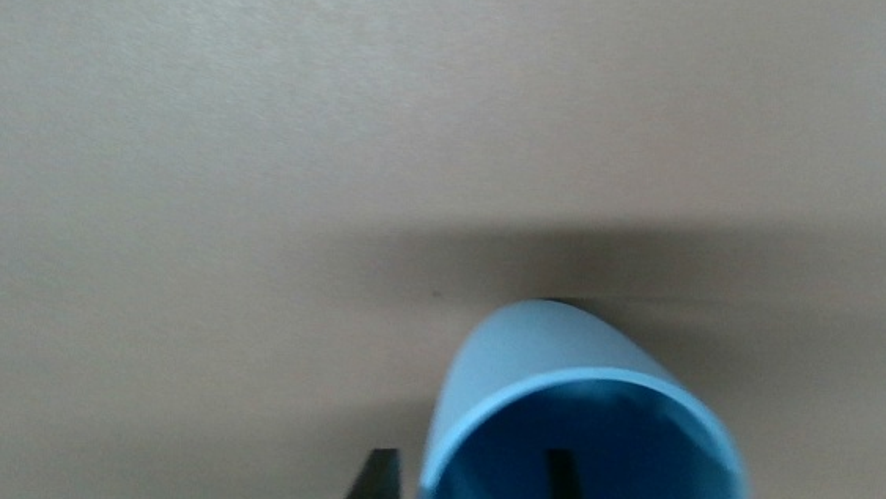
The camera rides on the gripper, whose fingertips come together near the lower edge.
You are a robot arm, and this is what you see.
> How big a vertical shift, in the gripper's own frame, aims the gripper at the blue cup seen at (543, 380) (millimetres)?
37 up
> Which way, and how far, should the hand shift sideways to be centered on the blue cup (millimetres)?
18 to the right
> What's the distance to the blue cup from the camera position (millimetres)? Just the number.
136
